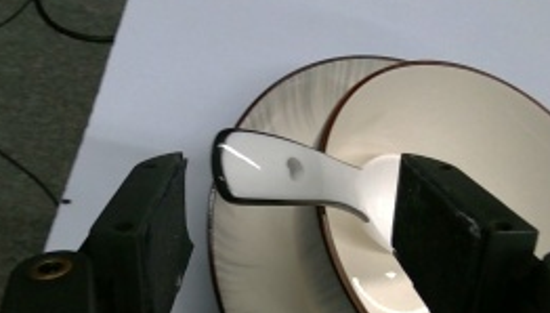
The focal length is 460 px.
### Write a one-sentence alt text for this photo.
A white spoon with a dark rim rests on cream-coloured dishes between the black jaws of a gripper.

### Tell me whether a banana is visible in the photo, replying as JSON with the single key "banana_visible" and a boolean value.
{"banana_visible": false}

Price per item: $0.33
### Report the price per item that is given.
$0.33 per item

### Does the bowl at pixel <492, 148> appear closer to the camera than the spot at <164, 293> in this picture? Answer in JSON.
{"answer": false}

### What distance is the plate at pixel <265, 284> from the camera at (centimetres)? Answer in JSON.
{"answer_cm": 17.4}

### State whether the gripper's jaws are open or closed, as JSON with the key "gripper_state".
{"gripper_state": "open"}

